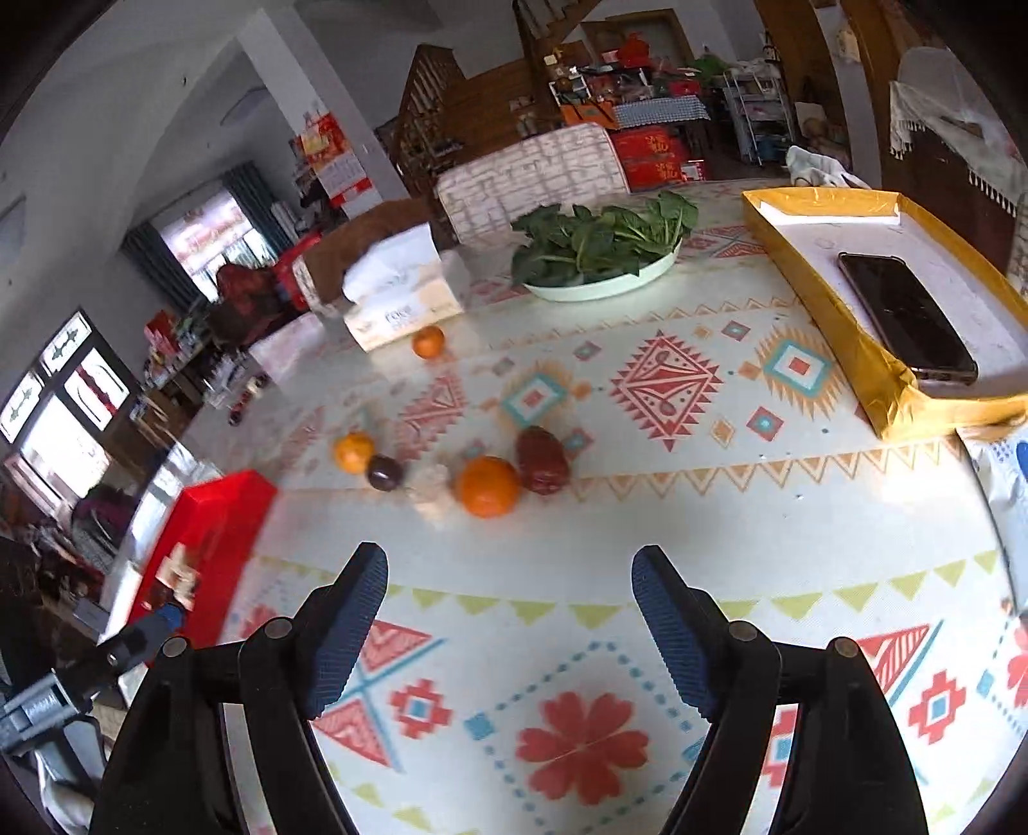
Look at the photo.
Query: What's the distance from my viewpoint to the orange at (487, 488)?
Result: About 20.5 cm.
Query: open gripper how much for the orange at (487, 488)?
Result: About 3.4 cm.
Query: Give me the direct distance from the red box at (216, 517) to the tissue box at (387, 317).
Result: About 31.8 cm.
